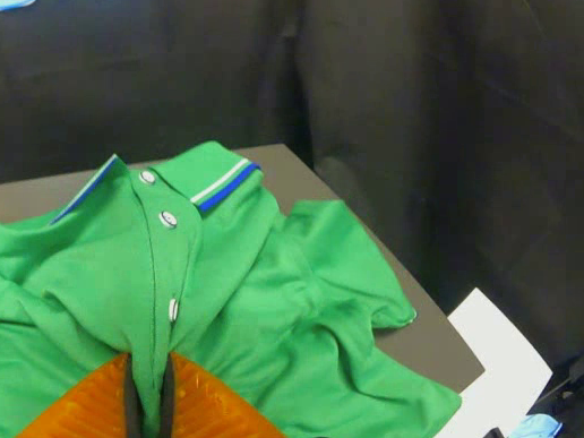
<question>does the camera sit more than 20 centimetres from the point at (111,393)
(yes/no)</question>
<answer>No.</answer>
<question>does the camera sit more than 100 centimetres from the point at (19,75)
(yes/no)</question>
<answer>No.</answer>
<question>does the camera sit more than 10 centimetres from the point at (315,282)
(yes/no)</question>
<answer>Yes.</answer>
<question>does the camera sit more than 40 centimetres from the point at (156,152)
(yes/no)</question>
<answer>Yes.</answer>
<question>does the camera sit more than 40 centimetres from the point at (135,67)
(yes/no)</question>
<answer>Yes.</answer>
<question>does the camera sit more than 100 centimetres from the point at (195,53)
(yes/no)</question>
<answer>No.</answer>
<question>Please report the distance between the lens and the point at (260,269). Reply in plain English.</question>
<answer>It's roughly 22.6 centimetres from the lens.</answer>
